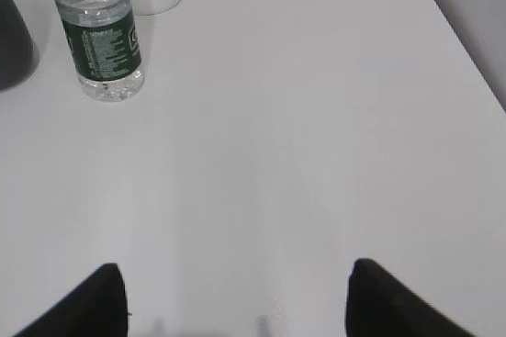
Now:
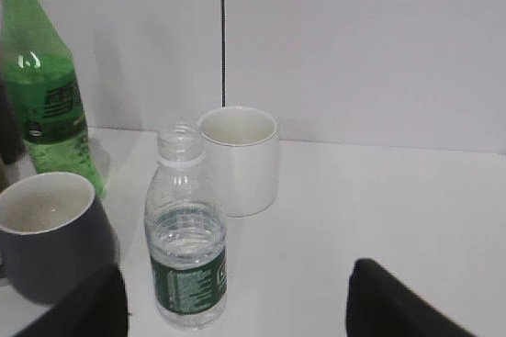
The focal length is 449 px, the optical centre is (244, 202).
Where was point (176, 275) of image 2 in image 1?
[90, 35]
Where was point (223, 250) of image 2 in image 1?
[130, 12]
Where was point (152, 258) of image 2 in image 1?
[65, 22]
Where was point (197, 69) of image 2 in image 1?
out of view
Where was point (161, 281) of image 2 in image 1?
[77, 47]
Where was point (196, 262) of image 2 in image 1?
[107, 19]
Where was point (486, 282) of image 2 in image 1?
[366, 43]
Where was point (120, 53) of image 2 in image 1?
out of view
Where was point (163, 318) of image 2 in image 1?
[88, 92]
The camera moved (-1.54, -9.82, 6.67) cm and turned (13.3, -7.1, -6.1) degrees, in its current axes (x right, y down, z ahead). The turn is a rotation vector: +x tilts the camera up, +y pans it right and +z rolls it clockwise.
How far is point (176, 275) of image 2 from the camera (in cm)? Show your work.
In image 1: (90, 35)
Lens distortion: small
Corrected for the turn = (90, 35) rotated by (-13.3, 7.1, 6.1) degrees = (168, 138)
Disparity in y = 138 − 275 = -137 px
Pixels from centre = 138 − 202 = -64 px
Depth = (focal length × move down − pixels from centre × move ahead) / disparity = (449 × (-9.82) − (-64) × 6.67) / (-137) = (-4409.18 − (-426.88)) / (-137) = -3982.3 / (-137) = 29.1 cm
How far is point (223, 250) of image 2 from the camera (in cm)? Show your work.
In image 1: (130, 12)
Lens distortion: small
Corrected for the turn = (130, 12) rotated by (-13.3, 7.1, 6.1) degrees = (207, 121)
Disparity in y = 121 − 250 = -129 px
Pixels from centre = 121 − 202 = -81 px
Depth = (focal length × move down − pixels from centre × move ahead) / disparity = (449 × (-9.82) − (-81) × 6.67) / (-129) = (-4409.18 − (-540.27)) / (-129) = -3868.91 / (-129) = 30.0 cm
